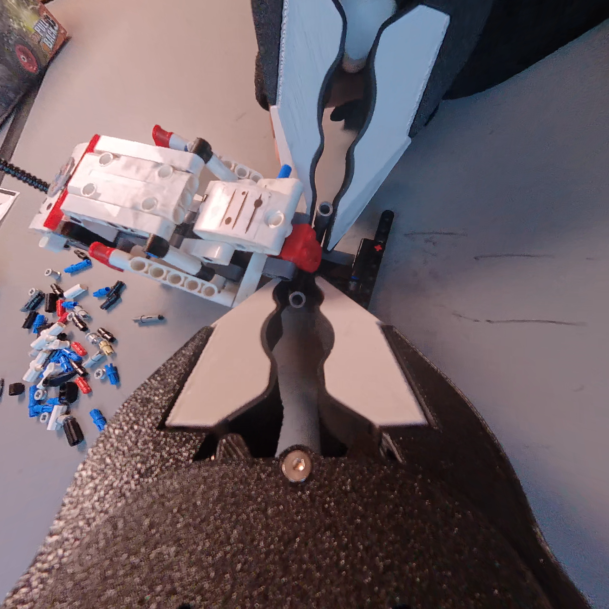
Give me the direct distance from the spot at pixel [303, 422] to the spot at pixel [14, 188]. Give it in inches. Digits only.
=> 16.3
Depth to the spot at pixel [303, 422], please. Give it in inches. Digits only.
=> 5.7
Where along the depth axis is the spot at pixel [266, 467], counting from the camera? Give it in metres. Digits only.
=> 0.052
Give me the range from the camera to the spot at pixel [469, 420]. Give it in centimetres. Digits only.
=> 6.5
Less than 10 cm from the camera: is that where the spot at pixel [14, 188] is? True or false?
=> false
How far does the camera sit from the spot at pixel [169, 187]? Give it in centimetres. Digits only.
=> 10.6
